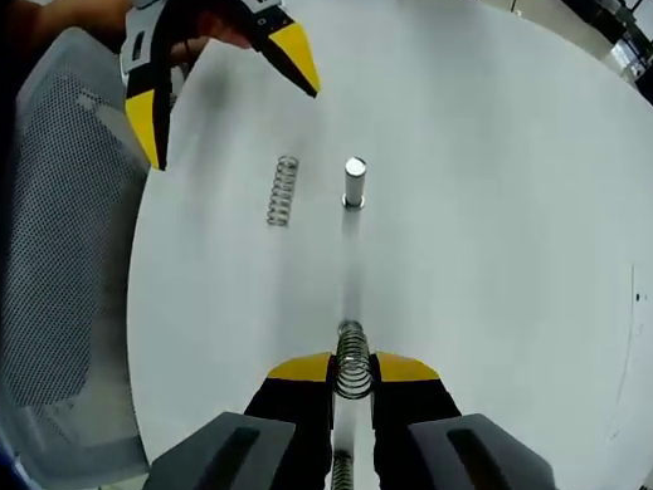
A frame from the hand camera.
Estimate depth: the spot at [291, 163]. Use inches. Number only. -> 8.0
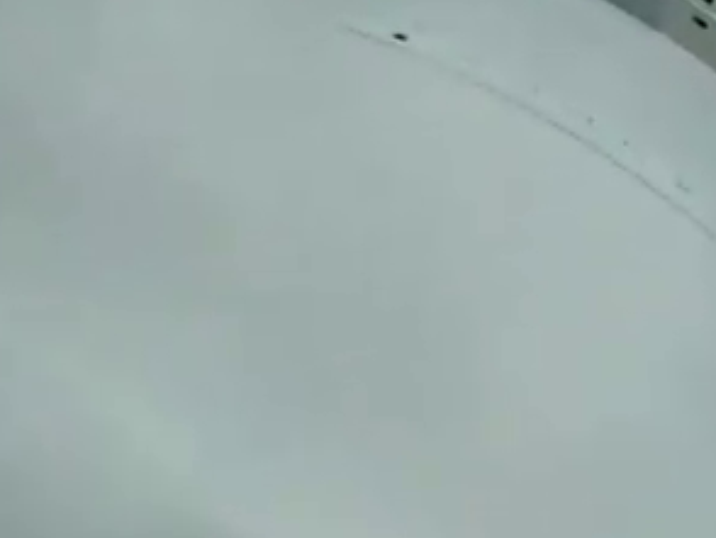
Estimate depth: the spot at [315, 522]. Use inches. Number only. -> 4.9
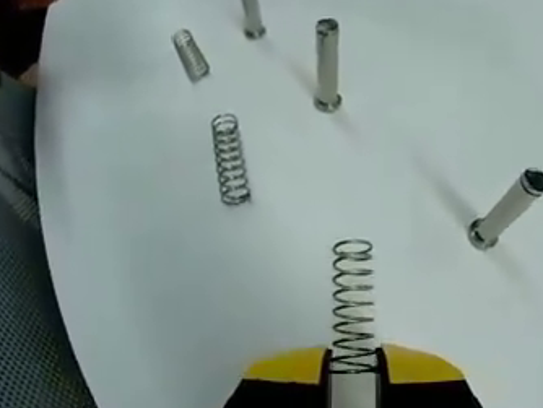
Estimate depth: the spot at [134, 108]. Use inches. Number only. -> 9.1
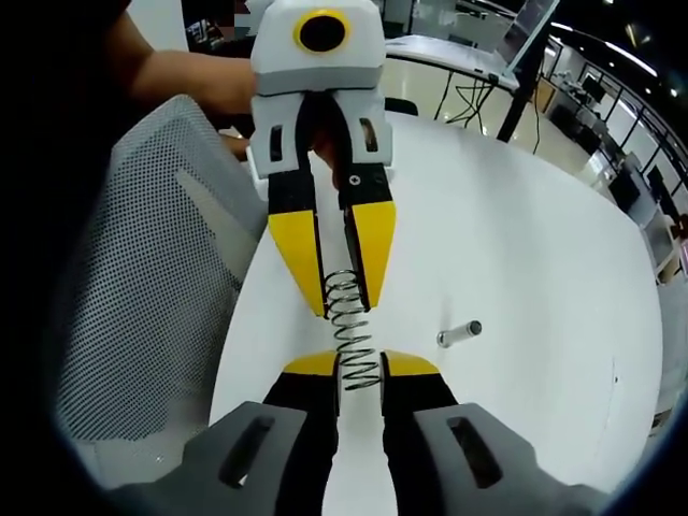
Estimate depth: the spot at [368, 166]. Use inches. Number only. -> 4.6
